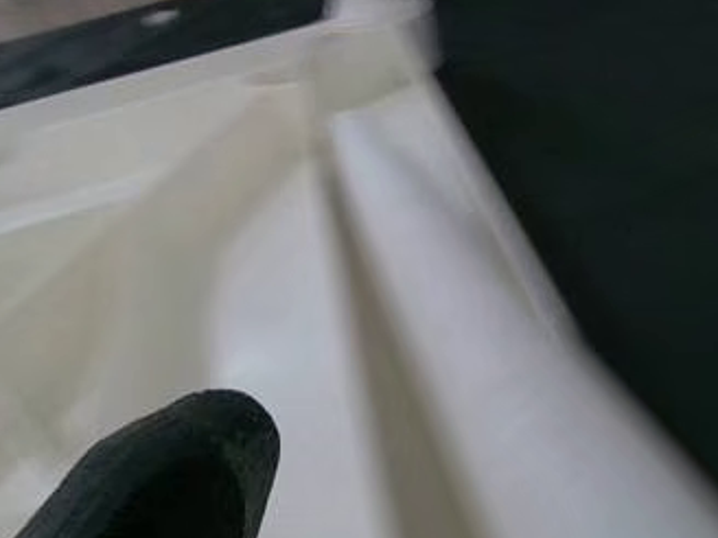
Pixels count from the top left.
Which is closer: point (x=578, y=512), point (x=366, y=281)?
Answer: Point (x=578, y=512).
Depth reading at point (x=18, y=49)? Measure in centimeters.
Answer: 77.4 cm.
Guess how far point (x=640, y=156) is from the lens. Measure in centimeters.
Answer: 36.0 cm.
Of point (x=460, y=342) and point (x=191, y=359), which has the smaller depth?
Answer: Point (x=460, y=342).
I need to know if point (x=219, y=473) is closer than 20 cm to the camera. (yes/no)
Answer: Yes.
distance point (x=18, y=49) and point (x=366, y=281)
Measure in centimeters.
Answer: 58.6 cm.
